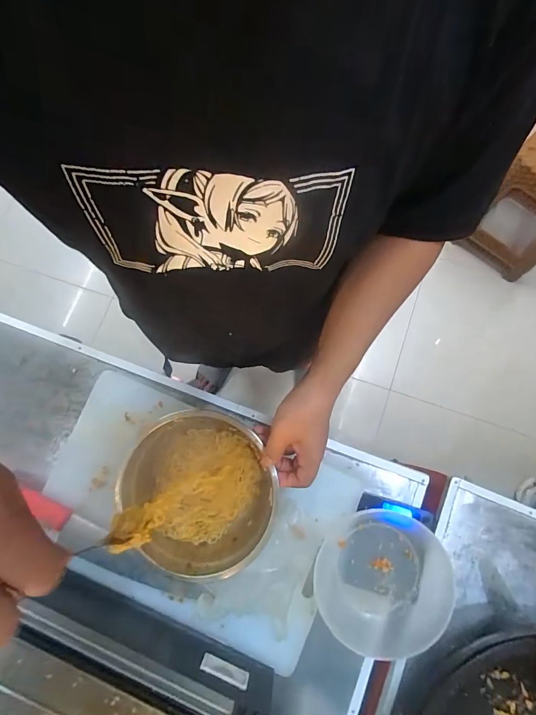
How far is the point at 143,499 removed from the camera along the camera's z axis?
523 mm

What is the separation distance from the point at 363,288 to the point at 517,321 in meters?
1.51

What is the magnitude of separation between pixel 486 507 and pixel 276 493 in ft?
1.06

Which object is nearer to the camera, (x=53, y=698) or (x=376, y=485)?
(x=53, y=698)

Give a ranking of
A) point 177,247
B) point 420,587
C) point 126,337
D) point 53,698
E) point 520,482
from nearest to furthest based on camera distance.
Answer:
point 177,247
point 53,698
point 420,587
point 520,482
point 126,337

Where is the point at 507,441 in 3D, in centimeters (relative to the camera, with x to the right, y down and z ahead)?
(92.0, 32.2, 131.5)

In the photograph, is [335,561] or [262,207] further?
[335,561]

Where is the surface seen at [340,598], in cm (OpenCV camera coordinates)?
(10.3, 33.5, 48.5)

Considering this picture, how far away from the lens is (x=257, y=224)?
0.24 m

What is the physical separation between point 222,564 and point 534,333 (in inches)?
63.08

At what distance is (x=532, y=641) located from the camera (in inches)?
15.41

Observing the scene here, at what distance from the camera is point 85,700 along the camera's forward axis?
39.7 centimetres

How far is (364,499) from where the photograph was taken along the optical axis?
521mm

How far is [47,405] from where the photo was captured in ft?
1.92

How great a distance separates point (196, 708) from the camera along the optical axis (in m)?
0.39

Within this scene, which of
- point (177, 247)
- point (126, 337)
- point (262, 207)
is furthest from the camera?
point (126, 337)

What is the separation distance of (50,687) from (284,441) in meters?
0.36

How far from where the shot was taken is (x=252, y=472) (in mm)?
510

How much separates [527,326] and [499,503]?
4.302 ft

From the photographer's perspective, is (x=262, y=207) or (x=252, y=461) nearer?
(x=262, y=207)

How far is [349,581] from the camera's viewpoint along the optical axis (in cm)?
49.0

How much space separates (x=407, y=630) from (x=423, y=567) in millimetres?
86

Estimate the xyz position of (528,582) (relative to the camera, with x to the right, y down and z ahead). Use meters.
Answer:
(0.370, 0.319, 0.481)
